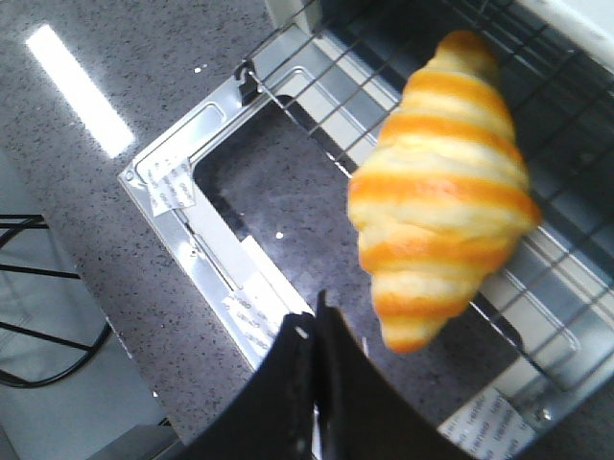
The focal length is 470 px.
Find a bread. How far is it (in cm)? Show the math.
Pixel: (442, 208)
Endpoints: (349, 215), (524, 164)
Apparent size = √((524 − 349)² + (215 − 164)²) = 182 px
Real size ≈ 7.8 cm
Depth = focal length × real size / apparent size = 470 × 7.8 / 182 = 20.1 cm
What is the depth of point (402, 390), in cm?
28.5
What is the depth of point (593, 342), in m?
0.242
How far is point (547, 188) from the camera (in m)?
0.277
